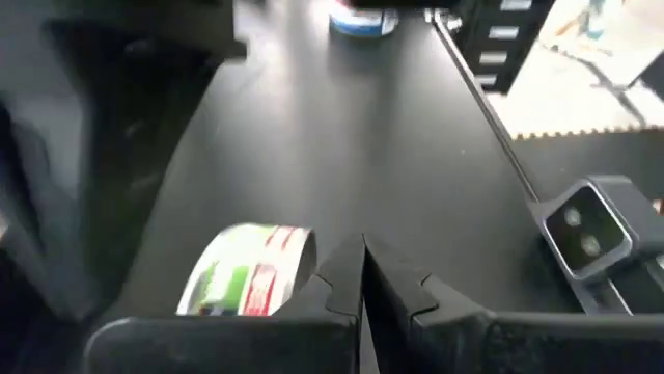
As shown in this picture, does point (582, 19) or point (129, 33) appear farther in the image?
point (582, 19)

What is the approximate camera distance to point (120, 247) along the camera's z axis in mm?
90

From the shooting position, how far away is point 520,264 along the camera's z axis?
21.0 cm

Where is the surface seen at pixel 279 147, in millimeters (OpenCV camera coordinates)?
(-43, -34, 268)

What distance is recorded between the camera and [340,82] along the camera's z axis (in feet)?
1.06

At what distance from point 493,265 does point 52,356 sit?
0.815 feet

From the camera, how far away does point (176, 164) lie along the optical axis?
25.2 centimetres

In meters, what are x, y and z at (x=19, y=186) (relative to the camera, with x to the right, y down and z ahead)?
(-0.066, -0.001, 0.070)

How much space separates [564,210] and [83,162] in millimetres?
229

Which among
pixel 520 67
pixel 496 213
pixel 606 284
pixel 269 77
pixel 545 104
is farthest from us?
pixel 545 104

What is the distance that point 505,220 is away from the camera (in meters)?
0.23

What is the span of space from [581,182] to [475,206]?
0.07 m

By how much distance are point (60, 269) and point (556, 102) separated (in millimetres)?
2132

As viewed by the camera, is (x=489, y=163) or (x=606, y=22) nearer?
(x=489, y=163)

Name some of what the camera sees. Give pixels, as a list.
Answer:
- tin (250, 272)

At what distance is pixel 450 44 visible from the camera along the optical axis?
1.240 ft

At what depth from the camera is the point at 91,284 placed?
8.4 cm

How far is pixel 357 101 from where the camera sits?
307 mm
